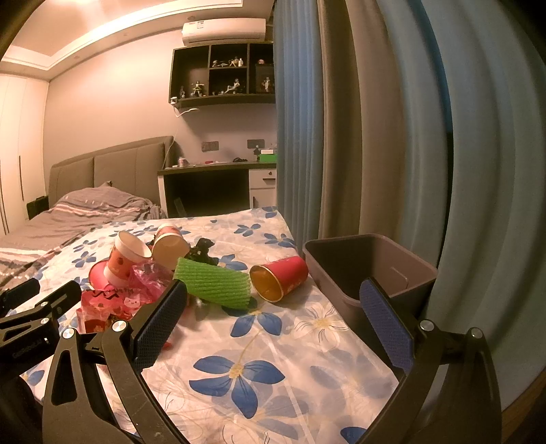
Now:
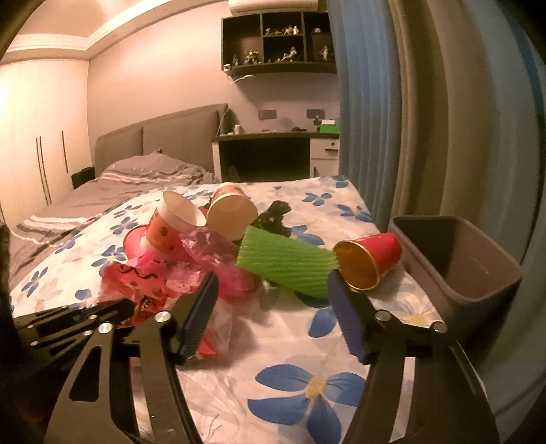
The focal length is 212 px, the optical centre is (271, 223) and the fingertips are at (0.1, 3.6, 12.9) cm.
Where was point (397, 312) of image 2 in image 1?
[303, 316]
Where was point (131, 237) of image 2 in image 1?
[96, 269]
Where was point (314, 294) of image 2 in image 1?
[234, 306]
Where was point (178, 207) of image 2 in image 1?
[131, 243]
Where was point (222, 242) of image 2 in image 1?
[163, 271]
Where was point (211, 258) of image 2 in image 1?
[154, 282]
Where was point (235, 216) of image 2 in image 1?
[173, 250]
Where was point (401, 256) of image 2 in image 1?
[308, 273]
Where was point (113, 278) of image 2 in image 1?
[85, 302]
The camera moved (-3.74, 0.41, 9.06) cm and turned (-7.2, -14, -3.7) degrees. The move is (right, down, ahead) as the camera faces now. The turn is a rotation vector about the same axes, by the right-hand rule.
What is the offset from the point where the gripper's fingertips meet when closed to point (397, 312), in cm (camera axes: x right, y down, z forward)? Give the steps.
In image 1: (303, 316)
Lens distortion: too large to triangulate
Depth by eye ≈ 20.6 cm
Right of the camera ≈ 15.1 cm
Down from the camera ≈ 10.7 cm
Offset = (right, down, depth) - fingertips = (15.1, 10.7, 20.6) - (0.1, 3.6, 12.9) = (15.0, 7.1, 7.7) cm
Between the fingers? no
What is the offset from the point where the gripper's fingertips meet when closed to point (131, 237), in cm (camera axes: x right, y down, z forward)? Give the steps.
In image 1: (96, 269)
Lens distortion: too large to triangulate
Depth by eye ≈ 28.1 cm
Right of the camera ≈ -22.1 cm
Down from the camera ≈ 2.1 cm
Offset = (right, down, depth) - fingertips = (-22.1, 2.1, 28.1) - (0.1, 3.6, 12.9) = (-22.2, -1.5, 15.2) cm
Between the fingers? no
